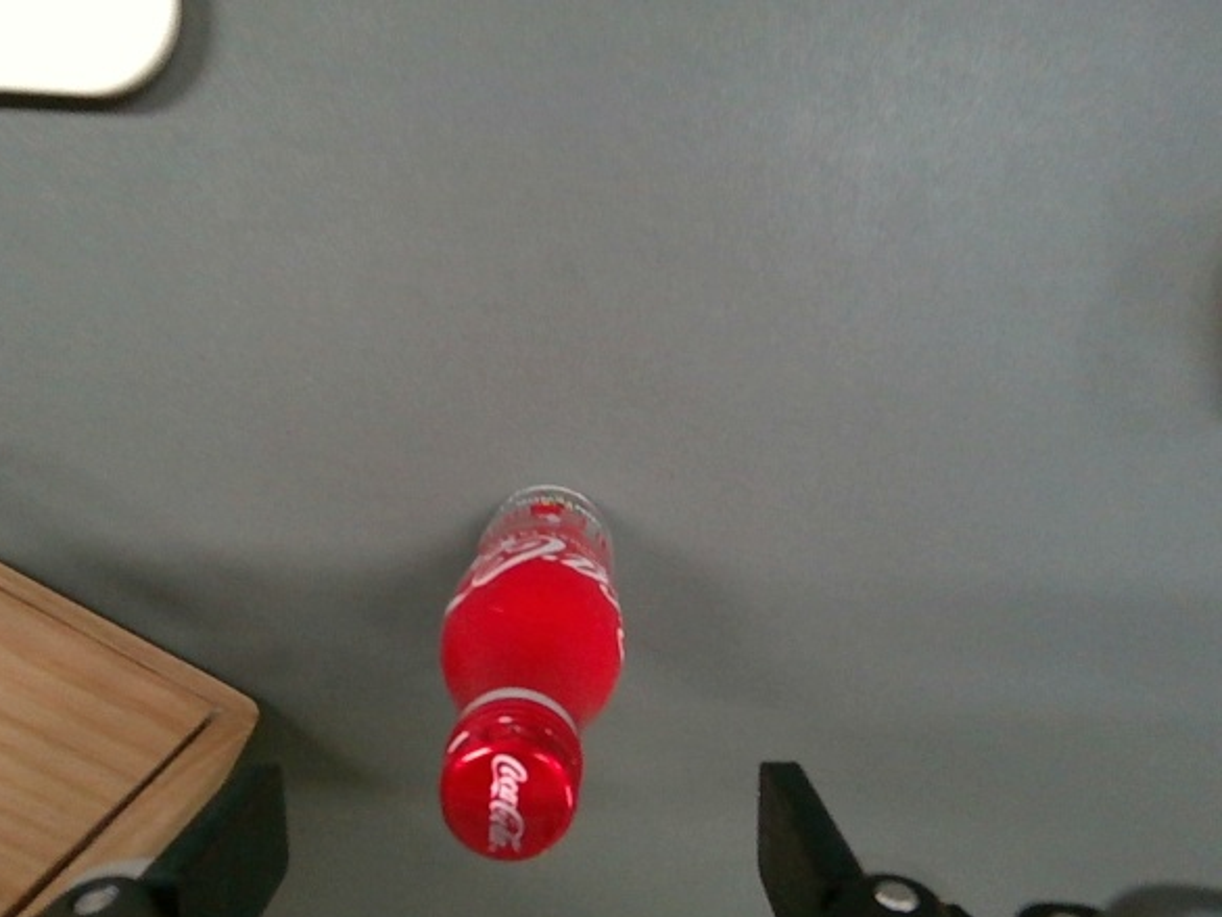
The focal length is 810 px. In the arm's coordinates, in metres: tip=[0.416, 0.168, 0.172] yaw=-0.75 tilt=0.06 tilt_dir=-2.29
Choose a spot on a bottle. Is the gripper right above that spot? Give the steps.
Bottle: pixel (533, 625)
Spot straight below the gripper: (512, 778)
Gap right in the picture: about 0.002 m
Gap up in the picture: about 0.013 m
Picture right, in the arm's axes = (cos(yaw), sin(yaw)) = (cos(-0.75), sin(-0.75)) = (0.732, -0.682)
Picture up, in the arm's axes = (-sin(yaw), cos(yaw)) = (0.682, 0.732)
Move = gap right * picture right + gap up * picture up = 0.002 * (0.732, -0.682) + 0.013 * (0.682, 0.732) = (0.010, 0.008) m
Target = tip + move = (0.416, 0.168) + (0.010, 0.008) = (0.426, 0.176) m
Length of the move = sqrt(0.010^2 + 0.008^2) = 0.013 m
Lined up (within 0.02 m)? 0.013 < 0.02, so yes
